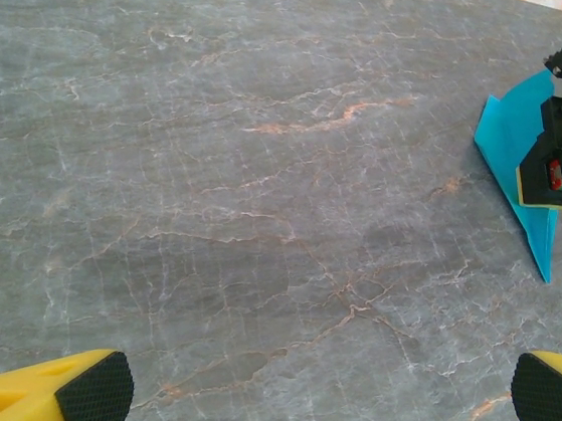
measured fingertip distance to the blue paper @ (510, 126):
36.0 cm.
